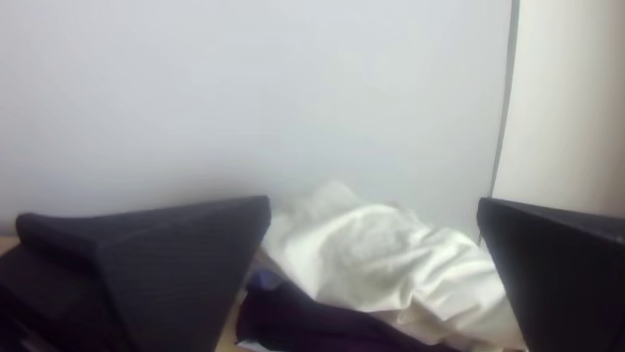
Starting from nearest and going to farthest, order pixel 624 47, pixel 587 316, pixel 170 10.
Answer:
1. pixel 587 316
2. pixel 170 10
3. pixel 624 47

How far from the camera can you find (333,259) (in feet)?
0.85

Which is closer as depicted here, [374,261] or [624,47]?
[374,261]

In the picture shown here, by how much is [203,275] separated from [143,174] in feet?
1.86

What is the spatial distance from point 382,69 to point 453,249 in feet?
1.27

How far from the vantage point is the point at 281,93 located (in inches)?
21.30

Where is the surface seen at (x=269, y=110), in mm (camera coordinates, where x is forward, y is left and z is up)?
(552, 72, 105)

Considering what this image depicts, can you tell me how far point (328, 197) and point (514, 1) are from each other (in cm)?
54.7

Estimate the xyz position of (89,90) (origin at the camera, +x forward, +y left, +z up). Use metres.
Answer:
(0.473, 0.389, 0.122)

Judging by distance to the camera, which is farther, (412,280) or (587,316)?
(412,280)

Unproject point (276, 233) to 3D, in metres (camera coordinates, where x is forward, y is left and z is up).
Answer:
(0.279, 0.031, -0.048)

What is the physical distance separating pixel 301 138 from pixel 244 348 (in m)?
0.37

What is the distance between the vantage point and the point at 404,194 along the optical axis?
692mm

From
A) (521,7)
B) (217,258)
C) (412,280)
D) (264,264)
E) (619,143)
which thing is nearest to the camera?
(217,258)

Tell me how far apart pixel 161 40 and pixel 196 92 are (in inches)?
4.02

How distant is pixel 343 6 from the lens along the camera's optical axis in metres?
0.48

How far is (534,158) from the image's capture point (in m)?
0.72

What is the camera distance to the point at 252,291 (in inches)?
12.04

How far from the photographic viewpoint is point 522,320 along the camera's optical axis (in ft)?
0.24

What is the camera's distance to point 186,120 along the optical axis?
0.54m

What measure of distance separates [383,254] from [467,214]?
616 mm

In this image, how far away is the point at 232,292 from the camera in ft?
0.29

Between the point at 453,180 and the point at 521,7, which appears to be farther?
the point at 453,180
